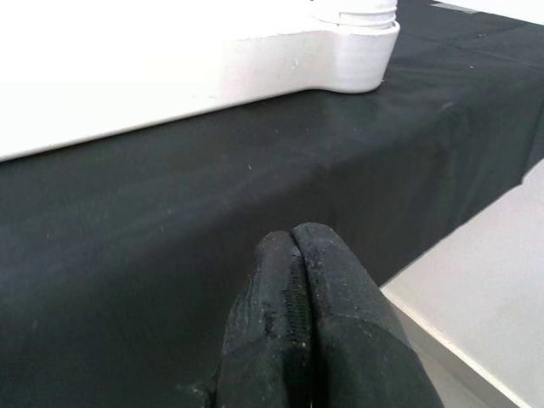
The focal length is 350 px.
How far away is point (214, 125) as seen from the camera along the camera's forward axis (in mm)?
213

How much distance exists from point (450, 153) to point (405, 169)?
52mm

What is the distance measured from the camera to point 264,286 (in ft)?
0.23

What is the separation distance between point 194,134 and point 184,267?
0.280 ft

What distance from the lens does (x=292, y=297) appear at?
0.07m

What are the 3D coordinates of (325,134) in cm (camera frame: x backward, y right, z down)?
(-21.7, 3.1, -4.3)

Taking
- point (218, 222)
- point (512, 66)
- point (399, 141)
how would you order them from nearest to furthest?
1. point (218, 222)
2. point (399, 141)
3. point (512, 66)

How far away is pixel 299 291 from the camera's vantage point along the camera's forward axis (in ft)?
0.23

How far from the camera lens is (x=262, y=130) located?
0.21 meters

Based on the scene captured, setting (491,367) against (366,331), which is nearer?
(366,331)

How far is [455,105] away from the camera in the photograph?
10.19 inches

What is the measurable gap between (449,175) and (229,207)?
7.80 inches

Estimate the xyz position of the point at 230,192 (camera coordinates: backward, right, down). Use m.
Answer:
(-0.169, -0.022, -0.005)

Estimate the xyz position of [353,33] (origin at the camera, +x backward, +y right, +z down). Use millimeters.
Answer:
(-232, 52, -113)

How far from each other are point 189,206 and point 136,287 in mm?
41

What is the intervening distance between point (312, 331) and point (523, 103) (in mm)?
344

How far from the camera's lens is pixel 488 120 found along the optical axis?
0.28 metres

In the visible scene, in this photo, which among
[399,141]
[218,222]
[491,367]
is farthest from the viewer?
[491,367]

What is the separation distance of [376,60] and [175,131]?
0.494 feet

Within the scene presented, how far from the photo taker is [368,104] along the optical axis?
0.25m

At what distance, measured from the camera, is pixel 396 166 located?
0.23 metres

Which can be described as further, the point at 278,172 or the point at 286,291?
the point at 278,172
